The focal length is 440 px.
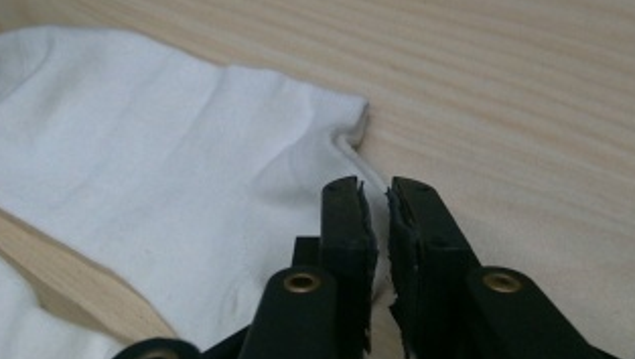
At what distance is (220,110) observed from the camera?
158mm

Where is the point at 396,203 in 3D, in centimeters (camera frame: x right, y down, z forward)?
(1.6, 0.5, 9.0)

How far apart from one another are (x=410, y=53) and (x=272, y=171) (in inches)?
2.76

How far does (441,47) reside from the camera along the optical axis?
0.515 feet

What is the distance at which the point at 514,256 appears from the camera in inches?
4.63

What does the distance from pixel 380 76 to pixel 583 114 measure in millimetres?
67

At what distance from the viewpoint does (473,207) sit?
12.6 centimetres

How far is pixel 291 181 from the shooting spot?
12.2 centimetres

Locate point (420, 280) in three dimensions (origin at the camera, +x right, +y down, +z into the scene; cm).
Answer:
(1.7, 1.7, 7.2)

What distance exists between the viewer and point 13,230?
0.147 meters

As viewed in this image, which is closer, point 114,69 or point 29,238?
point 29,238

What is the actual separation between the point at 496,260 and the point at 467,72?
0.222ft

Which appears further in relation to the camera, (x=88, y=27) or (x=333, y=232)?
(x=88, y=27)

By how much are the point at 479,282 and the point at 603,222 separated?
7.4 centimetres

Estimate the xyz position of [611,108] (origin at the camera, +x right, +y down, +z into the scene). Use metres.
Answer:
(0.093, -0.022, 0.135)

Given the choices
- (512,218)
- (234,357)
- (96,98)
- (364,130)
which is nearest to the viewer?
(234,357)

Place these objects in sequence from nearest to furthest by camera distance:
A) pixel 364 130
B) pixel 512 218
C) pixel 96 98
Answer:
1. pixel 512 218
2. pixel 364 130
3. pixel 96 98

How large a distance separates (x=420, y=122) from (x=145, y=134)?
0.096 meters

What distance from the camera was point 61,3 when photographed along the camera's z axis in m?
0.202

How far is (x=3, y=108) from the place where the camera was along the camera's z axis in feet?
0.572

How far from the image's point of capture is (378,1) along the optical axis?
0.569 ft

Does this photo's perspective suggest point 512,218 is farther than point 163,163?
No

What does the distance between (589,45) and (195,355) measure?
15.8 centimetres
